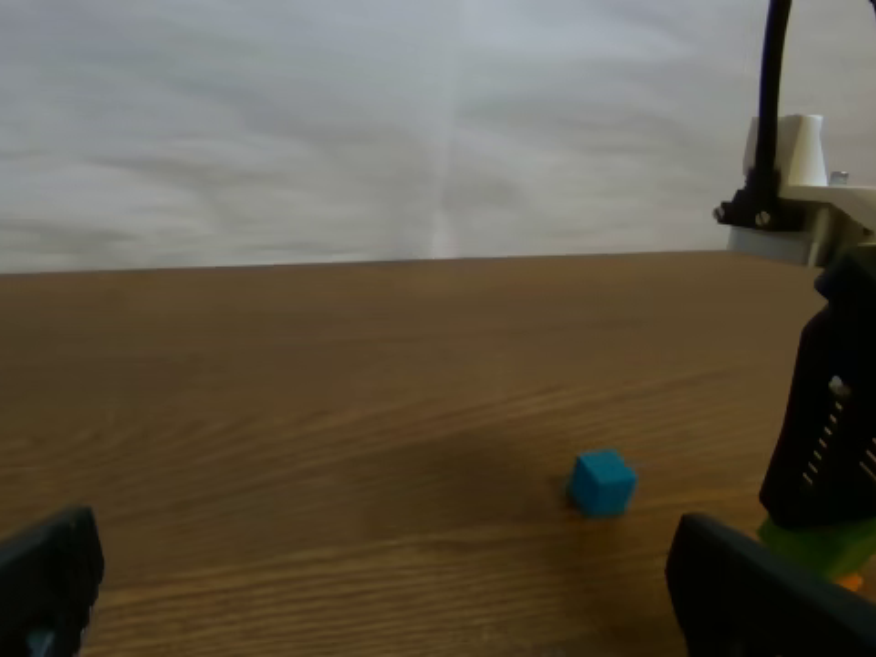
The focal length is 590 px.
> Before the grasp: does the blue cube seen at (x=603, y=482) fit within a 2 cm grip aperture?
No
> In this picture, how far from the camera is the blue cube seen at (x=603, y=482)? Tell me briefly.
It's about 34 cm away.
